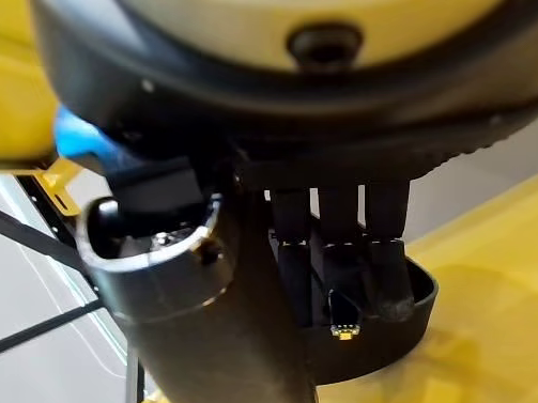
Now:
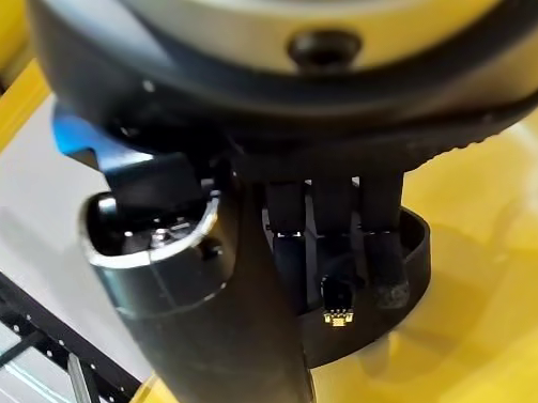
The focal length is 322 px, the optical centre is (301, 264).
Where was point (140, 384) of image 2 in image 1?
hidden
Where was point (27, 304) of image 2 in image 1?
hidden
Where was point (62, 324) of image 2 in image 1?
hidden
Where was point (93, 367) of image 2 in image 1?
hidden
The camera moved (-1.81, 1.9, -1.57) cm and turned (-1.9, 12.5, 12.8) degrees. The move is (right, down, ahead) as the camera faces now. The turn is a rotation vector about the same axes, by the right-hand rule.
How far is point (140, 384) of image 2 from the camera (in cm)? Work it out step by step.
In image 1: hidden, so can't triangulate
Estimated depth ≈ 54.6 cm
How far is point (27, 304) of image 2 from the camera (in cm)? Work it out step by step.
In image 1: hidden, so can't triangulate
Estimated depth ≈ 49.3 cm
